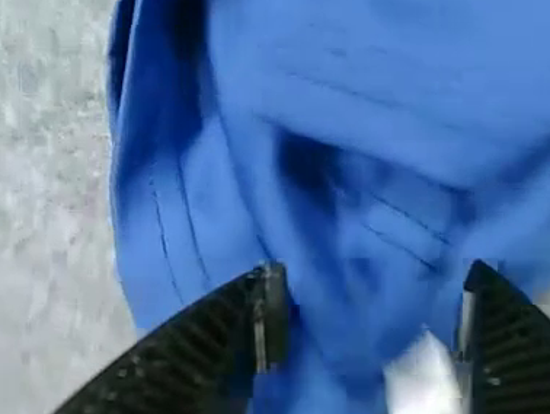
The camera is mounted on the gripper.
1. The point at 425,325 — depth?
approximately 5.1 inches
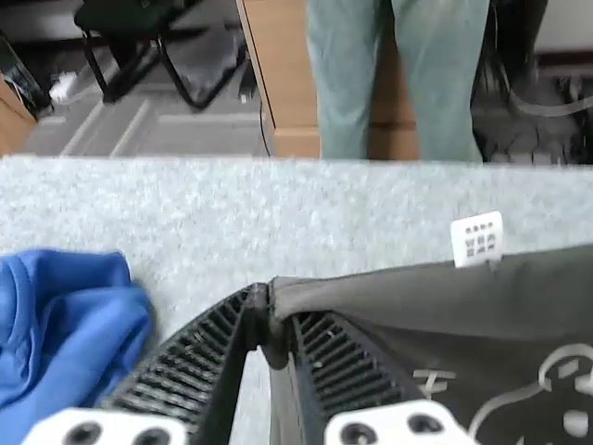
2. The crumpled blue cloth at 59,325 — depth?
approximately 10.2 inches
